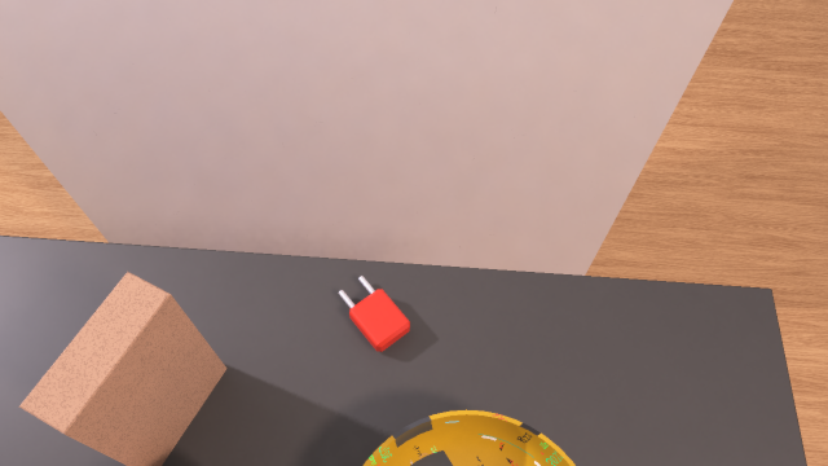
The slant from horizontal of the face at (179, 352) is 90 deg.
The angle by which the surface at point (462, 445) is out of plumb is 44 deg.
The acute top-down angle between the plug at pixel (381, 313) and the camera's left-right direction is 51 deg.
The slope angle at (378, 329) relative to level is 1 deg.
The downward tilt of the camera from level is 61 deg.
